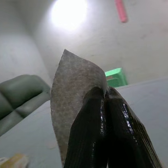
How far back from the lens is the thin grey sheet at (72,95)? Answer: About 10.9 cm.
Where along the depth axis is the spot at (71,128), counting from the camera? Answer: About 6.7 cm.
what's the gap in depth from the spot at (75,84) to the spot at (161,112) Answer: About 27.4 cm.
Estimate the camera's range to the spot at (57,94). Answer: About 11.5 cm.
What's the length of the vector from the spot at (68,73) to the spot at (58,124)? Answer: About 4.0 cm.
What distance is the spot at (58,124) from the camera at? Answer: About 11.0 cm.
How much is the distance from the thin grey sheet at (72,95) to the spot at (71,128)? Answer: About 4.4 cm.
